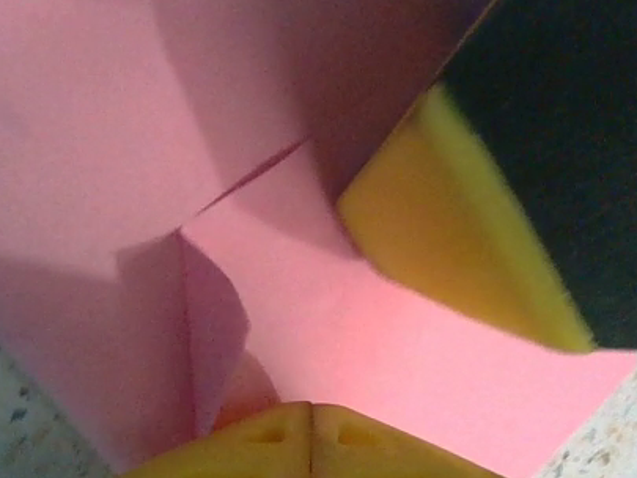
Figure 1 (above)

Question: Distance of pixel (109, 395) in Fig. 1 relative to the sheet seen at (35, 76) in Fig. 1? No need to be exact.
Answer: 5cm

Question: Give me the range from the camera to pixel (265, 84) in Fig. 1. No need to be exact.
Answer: 9cm

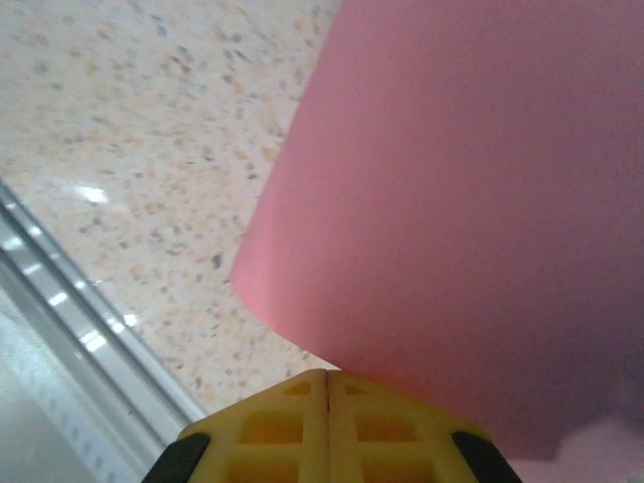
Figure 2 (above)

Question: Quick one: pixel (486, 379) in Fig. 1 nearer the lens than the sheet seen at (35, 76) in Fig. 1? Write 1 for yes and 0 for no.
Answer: 0

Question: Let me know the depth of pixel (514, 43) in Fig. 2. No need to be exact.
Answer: 6cm

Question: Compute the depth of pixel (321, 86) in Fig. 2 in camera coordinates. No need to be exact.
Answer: 8cm

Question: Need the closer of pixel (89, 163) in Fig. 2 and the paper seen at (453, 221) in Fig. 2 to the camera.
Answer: The paper seen at (453, 221) in Fig. 2

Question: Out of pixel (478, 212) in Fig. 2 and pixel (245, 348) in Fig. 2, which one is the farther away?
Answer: Pixel (245, 348) in Fig. 2

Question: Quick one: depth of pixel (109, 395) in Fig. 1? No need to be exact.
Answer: 9cm

